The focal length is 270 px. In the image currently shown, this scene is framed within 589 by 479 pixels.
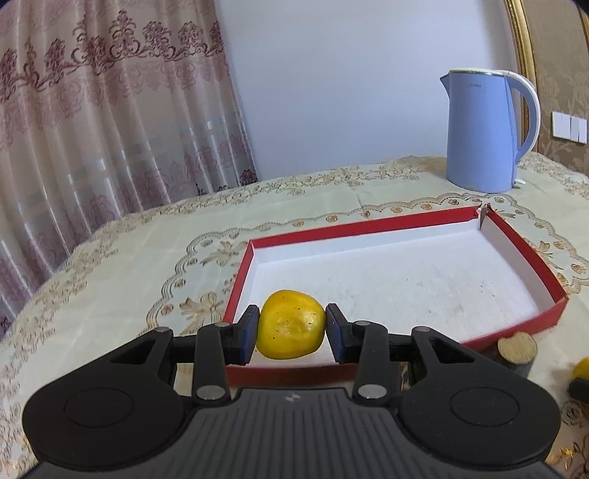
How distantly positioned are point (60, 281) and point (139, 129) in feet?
2.066

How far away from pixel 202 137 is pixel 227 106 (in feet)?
0.683

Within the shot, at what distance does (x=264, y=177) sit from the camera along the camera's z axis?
139.9 centimetres

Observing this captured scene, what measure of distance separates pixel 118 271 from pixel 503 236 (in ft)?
1.913

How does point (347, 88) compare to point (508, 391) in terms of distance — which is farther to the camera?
point (347, 88)

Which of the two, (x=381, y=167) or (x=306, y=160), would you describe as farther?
(x=306, y=160)

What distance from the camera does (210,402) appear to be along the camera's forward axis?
0.186 ft

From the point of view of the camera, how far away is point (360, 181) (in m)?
0.550

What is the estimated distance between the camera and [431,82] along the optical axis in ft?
2.882

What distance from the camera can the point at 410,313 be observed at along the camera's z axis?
234 millimetres

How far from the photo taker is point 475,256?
0.902 ft

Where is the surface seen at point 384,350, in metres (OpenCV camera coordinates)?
(0.029, 0.033, 0.079)

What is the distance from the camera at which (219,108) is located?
115.0 cm

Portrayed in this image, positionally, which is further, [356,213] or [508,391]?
[356,213]

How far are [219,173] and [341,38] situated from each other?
0.835 meters

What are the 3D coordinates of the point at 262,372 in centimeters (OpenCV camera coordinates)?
(-2.2, 9.1, 18.2)

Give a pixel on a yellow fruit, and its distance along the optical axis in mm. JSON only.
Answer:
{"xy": [291, 324], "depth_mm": 134}

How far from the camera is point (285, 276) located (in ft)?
1.048
